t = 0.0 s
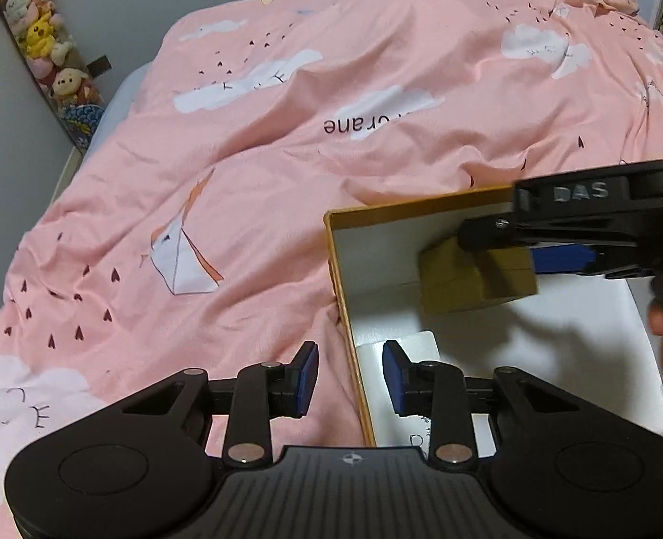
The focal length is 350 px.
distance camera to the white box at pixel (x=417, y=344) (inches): 10
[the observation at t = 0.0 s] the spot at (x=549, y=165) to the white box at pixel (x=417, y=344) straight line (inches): 11
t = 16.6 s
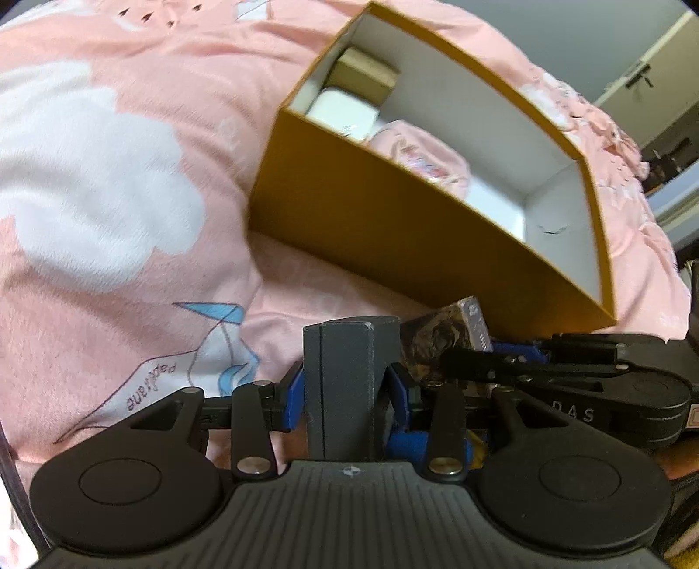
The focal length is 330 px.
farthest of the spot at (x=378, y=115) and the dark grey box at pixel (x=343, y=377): spot at (x=378, y=115)
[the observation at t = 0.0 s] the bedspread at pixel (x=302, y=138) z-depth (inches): 15
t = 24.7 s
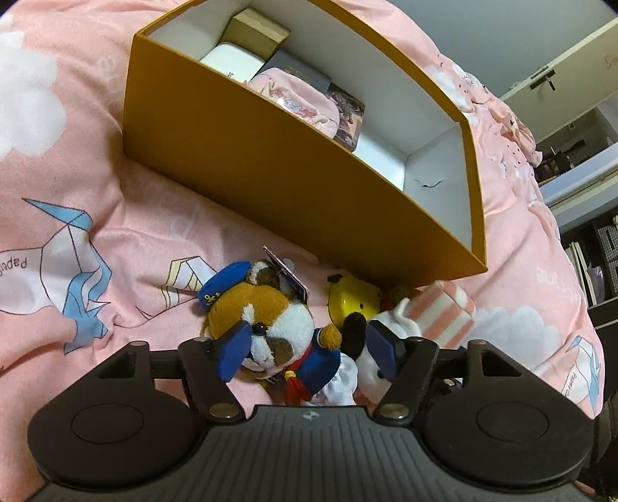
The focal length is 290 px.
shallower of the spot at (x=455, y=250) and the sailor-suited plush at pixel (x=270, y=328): sailor-suited plush at pixel (x=270, y=328)
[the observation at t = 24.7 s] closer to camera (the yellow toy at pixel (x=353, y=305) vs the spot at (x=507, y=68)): yellow toy at pixel (x=353, y=305)
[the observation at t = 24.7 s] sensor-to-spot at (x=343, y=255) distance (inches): 10
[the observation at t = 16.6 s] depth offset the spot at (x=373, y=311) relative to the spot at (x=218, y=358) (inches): 3
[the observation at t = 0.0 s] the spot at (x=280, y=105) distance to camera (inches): 15
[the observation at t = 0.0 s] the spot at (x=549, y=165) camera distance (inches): 14
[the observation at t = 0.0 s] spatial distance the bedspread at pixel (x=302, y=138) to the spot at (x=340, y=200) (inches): 6
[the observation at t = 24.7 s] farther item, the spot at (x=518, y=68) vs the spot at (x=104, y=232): spot at (x=518, y=68)
